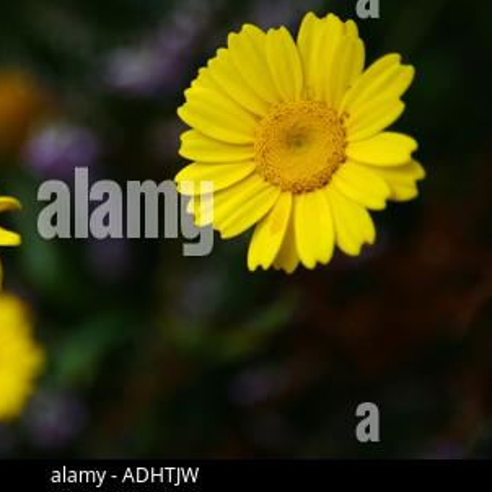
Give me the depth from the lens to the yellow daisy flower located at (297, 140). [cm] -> 19.6 centimetres
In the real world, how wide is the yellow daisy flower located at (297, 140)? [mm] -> 38 millimetres
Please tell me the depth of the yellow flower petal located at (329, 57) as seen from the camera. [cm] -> 19.4 centimetres
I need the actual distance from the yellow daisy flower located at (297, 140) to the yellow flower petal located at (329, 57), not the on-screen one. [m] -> 0.013 metres
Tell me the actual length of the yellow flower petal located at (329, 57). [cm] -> 1.3 centimetres
